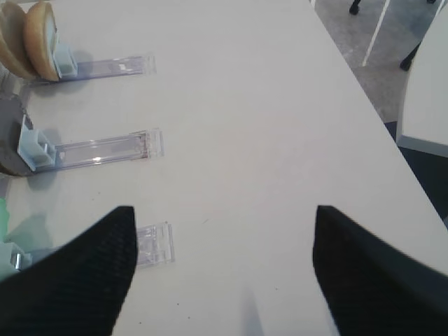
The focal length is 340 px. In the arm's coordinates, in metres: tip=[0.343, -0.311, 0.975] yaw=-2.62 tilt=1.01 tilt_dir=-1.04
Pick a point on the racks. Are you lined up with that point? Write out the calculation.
Racks: pixel (106, 148)
Going straight down, the gripper lands at: (227, 332)
Error right in the image ≈ -0.140 m
Error up in the image ≈ 0.194 m
Image right, in the arm's axes = (cos(yaw), sin(yaw)) = (cos(-2.62), sin(-2.62)) = (-0.867, -0.498)
Image up, in the arm's axes = (-sin(yaw), cos(yaw)) = (0.498, -0.867)
Move = error right × image right + error up × image up = -0.140 × (-0.867, -0.498) + 0.194 × (0.498, -0.867) = (0.218, -0.098) m
Goal = tip + move = (0.343, -0.311) + (0.218, -0.098) = (0.561, -0.409) m
Distance to move = √(0.218² + (-0.098)²) = 0.239 m
Lined up (within 0.02 m)? 0.239 ≥ 0.02, so no
